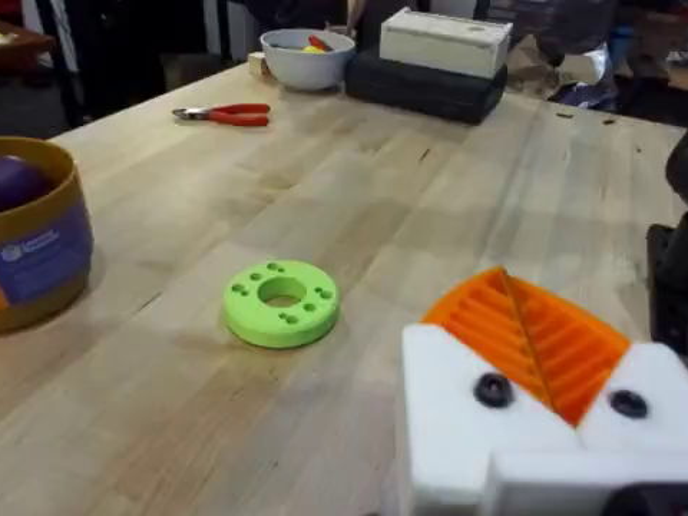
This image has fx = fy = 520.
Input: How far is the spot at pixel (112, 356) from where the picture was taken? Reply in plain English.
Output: In camera coordinates, the spot at pixel (112, 356) has a depth of 379 mm.
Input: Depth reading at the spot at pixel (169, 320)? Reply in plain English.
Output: Relative to the camera, the spot at pixel (169, 320) sits at a depth of 411 mm.
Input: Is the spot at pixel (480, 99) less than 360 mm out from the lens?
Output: no
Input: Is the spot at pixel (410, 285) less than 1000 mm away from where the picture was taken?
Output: yes
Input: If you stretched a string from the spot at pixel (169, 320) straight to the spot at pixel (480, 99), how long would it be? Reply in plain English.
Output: The spot at pixel (169, 320) and the spot at pixel (480, 99) sit about 562 mm from each other.
